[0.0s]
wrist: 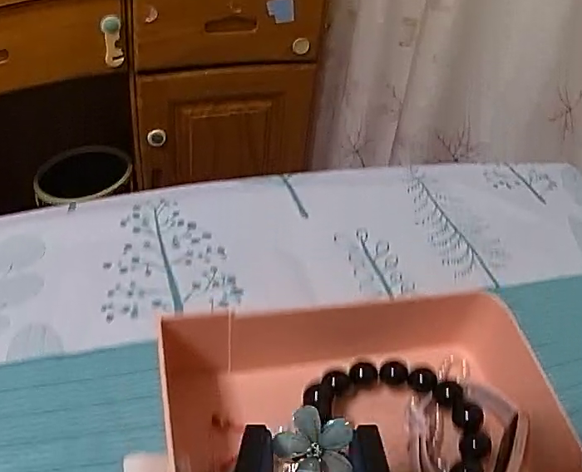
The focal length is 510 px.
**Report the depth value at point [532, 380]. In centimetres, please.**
~22.3 centimetres.

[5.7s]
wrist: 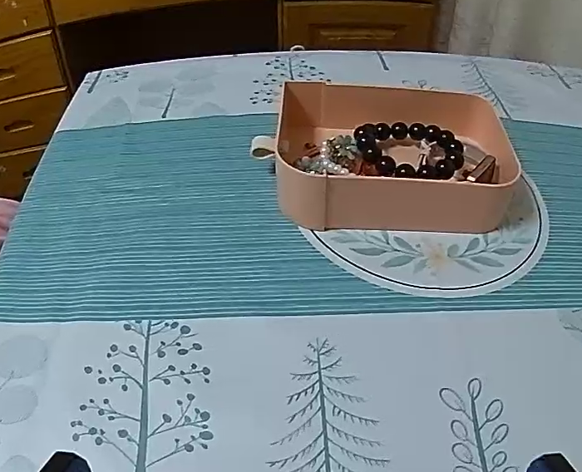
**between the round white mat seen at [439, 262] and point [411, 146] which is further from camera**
Point [411, 146].

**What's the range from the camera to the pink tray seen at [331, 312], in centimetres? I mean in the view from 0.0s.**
~24.0 centimetres.

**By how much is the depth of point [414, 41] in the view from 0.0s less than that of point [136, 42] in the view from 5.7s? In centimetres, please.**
44.8 centimetres.

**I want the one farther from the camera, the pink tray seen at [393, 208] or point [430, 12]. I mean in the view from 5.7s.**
Point [430, 12].

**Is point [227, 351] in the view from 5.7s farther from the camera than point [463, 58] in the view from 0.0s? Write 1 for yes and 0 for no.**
0

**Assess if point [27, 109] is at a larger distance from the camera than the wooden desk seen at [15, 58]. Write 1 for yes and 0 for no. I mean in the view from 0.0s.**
1

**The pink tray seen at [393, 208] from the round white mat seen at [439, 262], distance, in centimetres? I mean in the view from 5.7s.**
~4.8 centimetres.

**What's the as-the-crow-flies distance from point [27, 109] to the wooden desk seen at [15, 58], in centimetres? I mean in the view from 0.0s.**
~40.9 centimetres.

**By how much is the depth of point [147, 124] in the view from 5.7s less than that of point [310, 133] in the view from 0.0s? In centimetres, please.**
55.1 centimetres.

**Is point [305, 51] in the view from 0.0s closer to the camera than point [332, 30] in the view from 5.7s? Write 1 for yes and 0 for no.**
1

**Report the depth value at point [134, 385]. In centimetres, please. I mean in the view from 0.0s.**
~24.6 centimetres.

